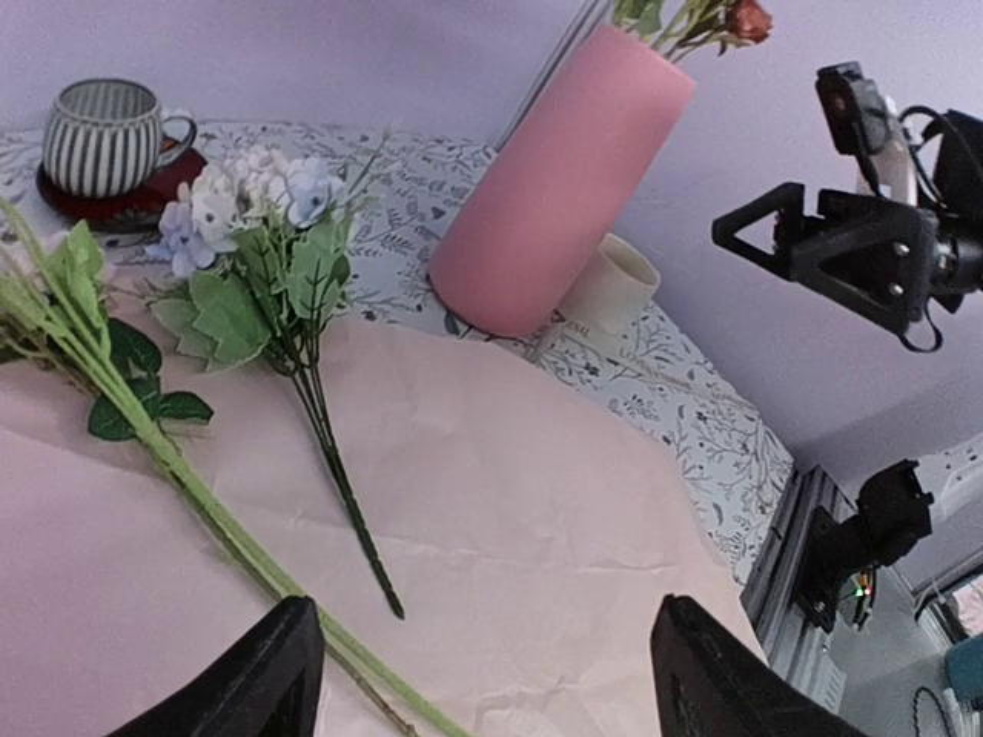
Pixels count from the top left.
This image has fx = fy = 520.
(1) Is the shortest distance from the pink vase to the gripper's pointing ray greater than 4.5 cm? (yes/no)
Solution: No
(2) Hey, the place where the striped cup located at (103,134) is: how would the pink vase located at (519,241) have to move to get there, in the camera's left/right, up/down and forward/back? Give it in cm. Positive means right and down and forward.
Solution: [-29.5, -6.6, -12.5]
